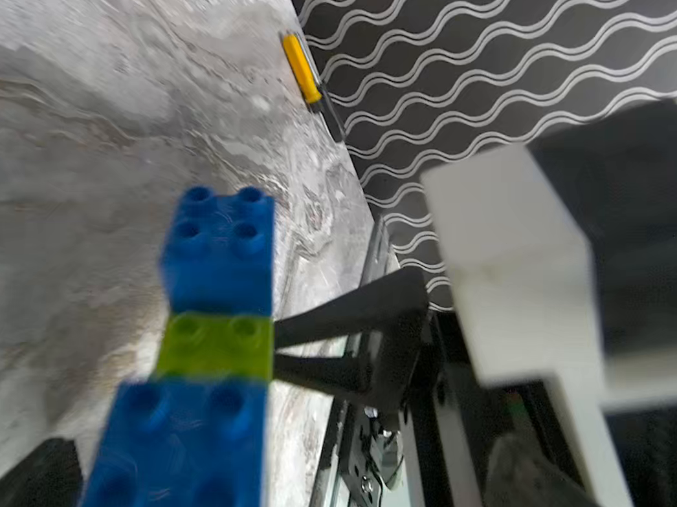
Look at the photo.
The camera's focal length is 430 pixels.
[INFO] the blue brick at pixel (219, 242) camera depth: 0.126 m
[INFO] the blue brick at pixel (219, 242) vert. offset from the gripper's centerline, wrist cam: up 0.025 m
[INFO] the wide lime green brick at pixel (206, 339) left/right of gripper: left
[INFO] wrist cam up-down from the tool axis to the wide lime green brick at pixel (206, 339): up 0.005 m
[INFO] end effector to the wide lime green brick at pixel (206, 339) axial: 0.031 m
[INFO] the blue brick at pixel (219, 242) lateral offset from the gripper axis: left 0.019 m
